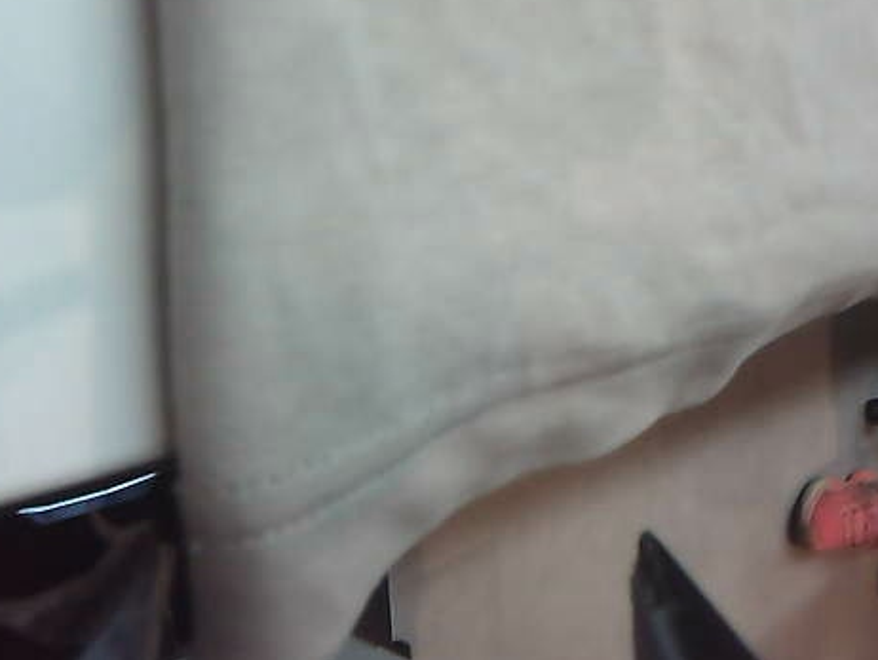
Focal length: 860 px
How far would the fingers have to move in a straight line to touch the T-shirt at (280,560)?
0.014 metres
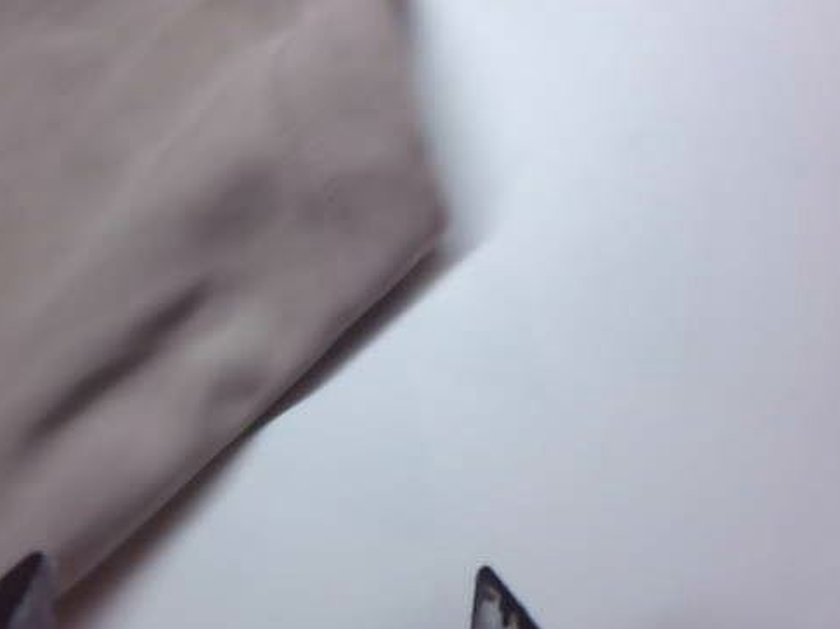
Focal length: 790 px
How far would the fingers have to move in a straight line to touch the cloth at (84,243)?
0.113 metres
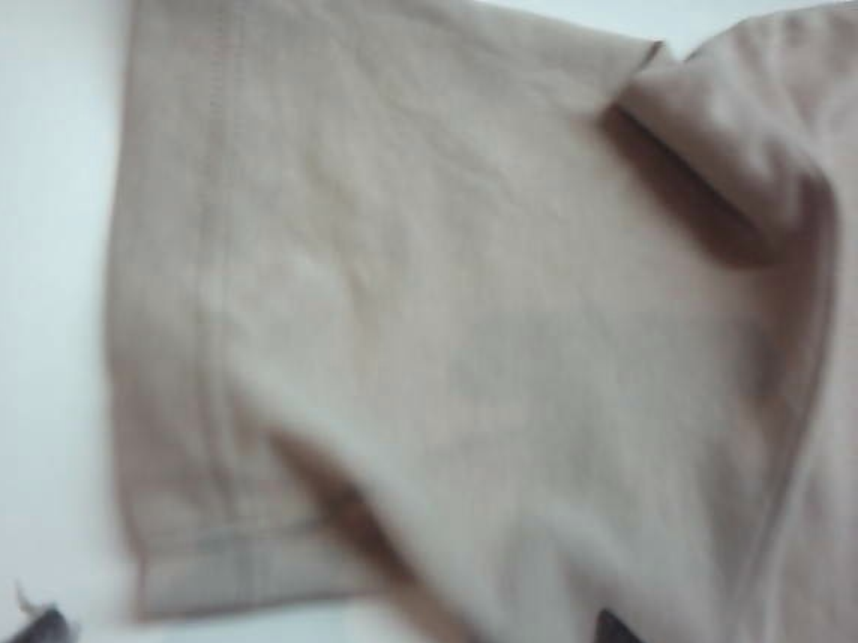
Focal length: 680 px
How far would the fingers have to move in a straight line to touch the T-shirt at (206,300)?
0.095 metres
